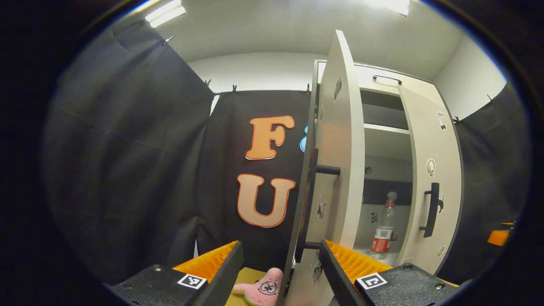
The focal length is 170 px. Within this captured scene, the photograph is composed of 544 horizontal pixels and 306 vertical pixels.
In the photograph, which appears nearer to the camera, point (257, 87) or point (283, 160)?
point (283, 160)

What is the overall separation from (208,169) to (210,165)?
0.025m

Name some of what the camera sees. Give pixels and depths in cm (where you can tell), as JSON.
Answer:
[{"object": "clear bottle", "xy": [382, 226]}, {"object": "pink starfish toy", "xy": [262, 293]}, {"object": "white cabinet", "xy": [388, 146], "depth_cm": 46.5}]

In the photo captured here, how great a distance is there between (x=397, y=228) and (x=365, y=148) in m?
0.428

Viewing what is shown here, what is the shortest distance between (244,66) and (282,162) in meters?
1.704

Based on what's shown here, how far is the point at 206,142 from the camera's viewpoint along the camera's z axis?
911 millimetres

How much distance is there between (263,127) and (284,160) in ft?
0.849

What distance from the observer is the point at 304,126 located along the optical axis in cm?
88.2

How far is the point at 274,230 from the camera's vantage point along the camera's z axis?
742mm

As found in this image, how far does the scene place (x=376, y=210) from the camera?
51.9 cm

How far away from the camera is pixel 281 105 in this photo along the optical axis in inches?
37.72

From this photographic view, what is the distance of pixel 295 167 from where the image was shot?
815 millimetres

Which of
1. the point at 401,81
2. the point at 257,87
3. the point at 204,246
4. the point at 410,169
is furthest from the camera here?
the point at 257,87

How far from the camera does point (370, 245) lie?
46.8 centimetres

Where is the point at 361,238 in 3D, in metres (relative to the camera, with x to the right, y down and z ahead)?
(0.359, 0.389, 0.502)

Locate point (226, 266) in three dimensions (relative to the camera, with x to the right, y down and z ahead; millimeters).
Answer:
(-35, 92, 87)

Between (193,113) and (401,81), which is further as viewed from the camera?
(193,113)

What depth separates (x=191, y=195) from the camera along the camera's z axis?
0.735 metres
